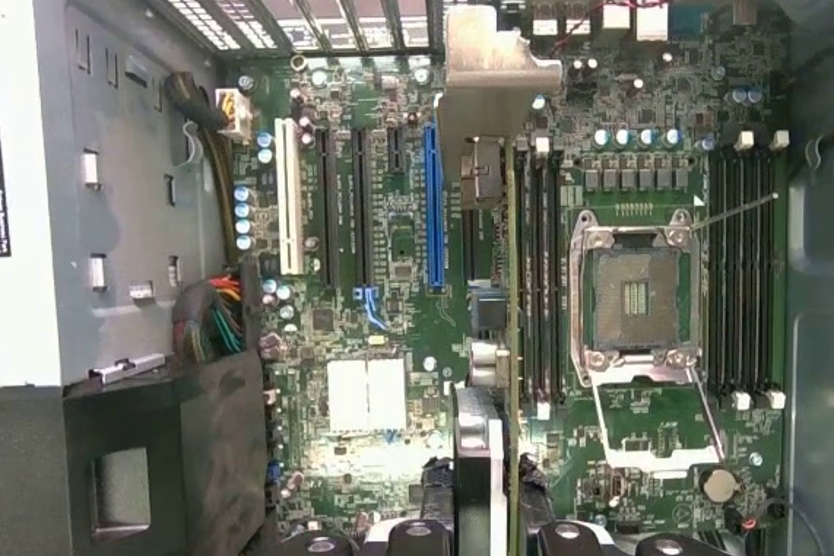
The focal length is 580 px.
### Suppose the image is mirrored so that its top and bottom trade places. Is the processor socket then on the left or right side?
Right

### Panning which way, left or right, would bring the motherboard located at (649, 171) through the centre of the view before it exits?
Right

